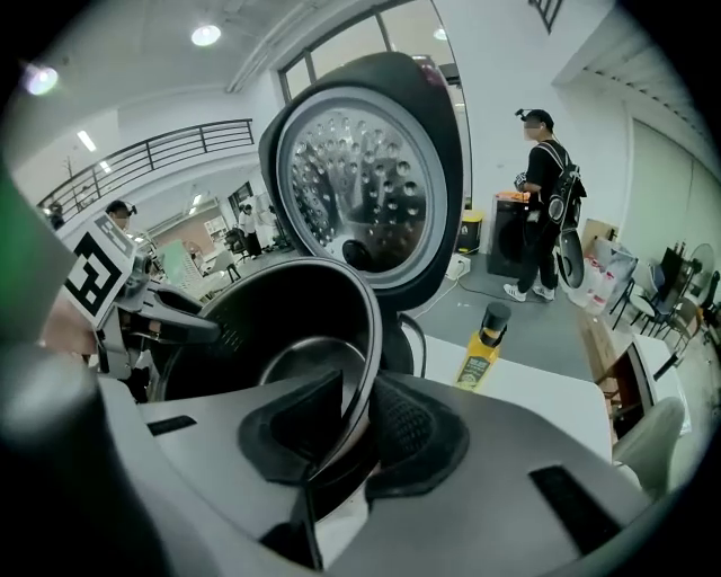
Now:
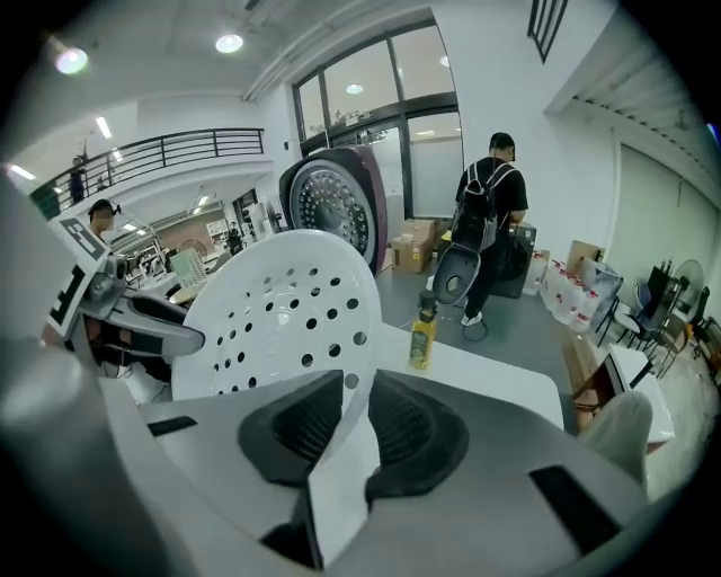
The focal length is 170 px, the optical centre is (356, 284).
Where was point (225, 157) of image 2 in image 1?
[215, 152]
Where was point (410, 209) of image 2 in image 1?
hidden
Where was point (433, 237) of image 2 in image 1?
hidden
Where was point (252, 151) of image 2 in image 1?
[243, 143]
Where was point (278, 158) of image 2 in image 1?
hidden
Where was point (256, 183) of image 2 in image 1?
[250, 175]
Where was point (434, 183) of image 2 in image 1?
hidden
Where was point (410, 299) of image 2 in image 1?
hidden
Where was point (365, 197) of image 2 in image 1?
[429, 146]
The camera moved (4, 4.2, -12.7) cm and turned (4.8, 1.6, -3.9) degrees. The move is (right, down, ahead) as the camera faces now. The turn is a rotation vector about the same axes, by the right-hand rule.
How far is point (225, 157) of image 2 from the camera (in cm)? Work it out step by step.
Same point in image 1: (215, 152)
Lens distortion: too large to triangulate
Depth by eye ~ 273.5 cm
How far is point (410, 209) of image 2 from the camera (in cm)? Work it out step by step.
Same point in image 1: hidden, so can't triangulate
Depth by eye ~ 284.0 cm
